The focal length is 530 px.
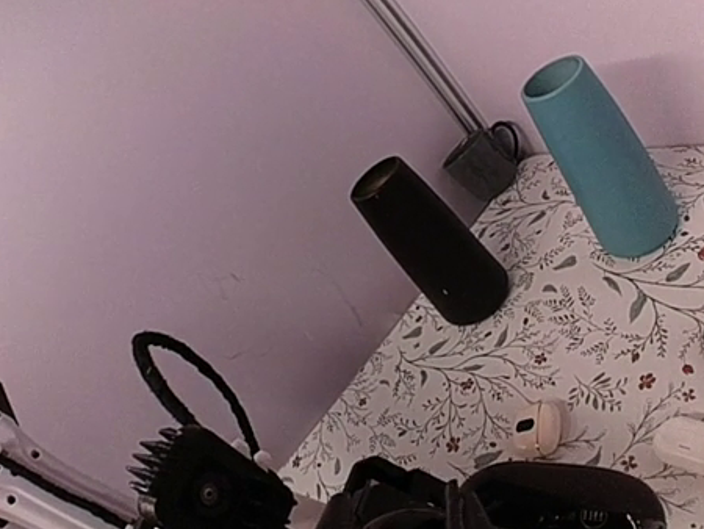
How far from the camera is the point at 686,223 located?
19.37 inches

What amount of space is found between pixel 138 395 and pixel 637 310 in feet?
2.01

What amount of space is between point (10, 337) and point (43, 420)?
0.12 metres

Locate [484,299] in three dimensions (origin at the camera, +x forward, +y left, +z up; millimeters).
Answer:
(616, -155, -42)

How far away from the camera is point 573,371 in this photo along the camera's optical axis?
1.579 feet

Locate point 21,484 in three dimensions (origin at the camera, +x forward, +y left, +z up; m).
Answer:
(0.273, 0.209, -0.138)

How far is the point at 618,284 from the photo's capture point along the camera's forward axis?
0.51 meters

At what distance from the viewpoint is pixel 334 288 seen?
78.5cm

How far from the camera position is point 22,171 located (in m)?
0.57

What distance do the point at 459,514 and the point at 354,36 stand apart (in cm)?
77.5

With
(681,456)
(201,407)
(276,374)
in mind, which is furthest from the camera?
(276,374)

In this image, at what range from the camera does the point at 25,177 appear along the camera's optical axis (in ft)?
1.89

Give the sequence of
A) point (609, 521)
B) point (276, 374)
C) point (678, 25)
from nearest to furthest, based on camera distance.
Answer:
point (609, 521) < point (678, 25) < point (276, 374)

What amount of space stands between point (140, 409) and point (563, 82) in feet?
2.12

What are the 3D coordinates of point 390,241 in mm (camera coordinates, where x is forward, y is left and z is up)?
(589, -42, 25)

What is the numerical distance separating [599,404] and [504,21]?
49.2 centimetres

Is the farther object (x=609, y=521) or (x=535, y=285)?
(x=535, y=285)

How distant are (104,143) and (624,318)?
2.079ft

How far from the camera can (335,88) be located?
2.467 ft

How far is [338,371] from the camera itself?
800 millimetres

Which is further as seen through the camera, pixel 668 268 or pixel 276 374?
pixel 276 374

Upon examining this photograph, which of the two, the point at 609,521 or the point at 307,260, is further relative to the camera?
the point at 307,260

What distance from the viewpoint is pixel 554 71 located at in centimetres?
46.5
